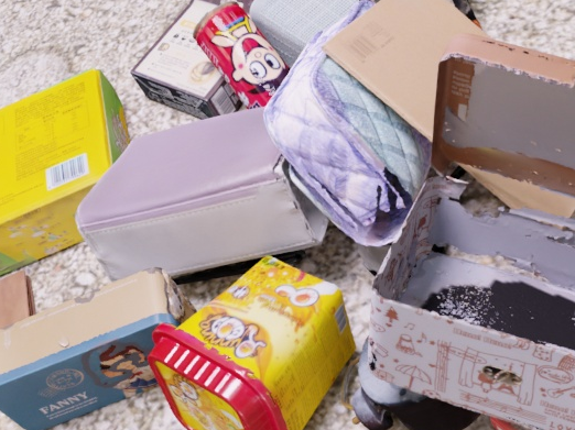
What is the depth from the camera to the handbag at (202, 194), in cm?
85.0
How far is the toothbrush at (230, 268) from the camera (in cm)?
86.7
